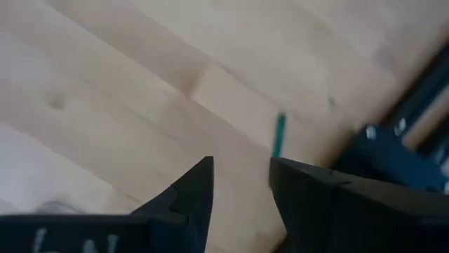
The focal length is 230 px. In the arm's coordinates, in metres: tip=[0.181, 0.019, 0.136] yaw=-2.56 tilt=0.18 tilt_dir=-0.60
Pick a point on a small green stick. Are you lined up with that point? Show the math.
Small green stick: at (278, 135)
Going straight down, the gripper lands at: (244, 116)
Gap right in the image ≈ 0.041 m
Gap up in the image ≈ -0.022 m
Image right, in the arm's axes = (cos(yaw), sin(yaw)) = (cos(-2.56), sin(-2.56)) = (-0.836, -0.549)
Image up, in the arm's axes = (-sin(yaw), cos(yaw)) = (0.549, -0.836)
Move = gap right × image right + gap up × image up = 0.041 × (-0.836, -0.549) + (-0.022) × (0.549, -0.836) = (-0.046, -0.004) m
Goal = tip + move = (0.181, 0.019) + (-0.046, -0.004) = (0.135, 0.015) m
Distance to move = √((-0.046)² + (-0.004)²) = 0.046 m
Lined up (within 0.02 m)? 0.046 ≥ 0.02, so no
